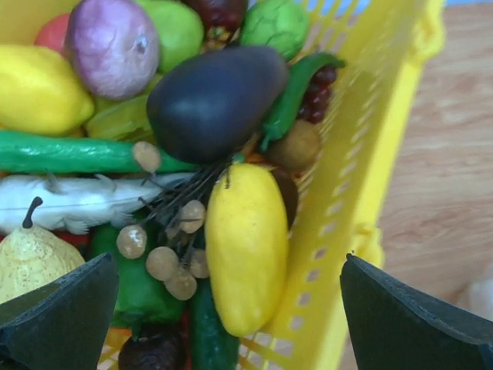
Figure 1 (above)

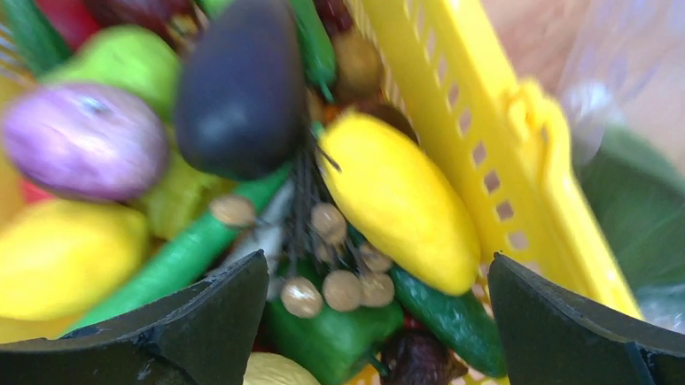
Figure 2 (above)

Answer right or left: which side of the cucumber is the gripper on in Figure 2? left
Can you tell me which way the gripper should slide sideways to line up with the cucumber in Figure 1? left
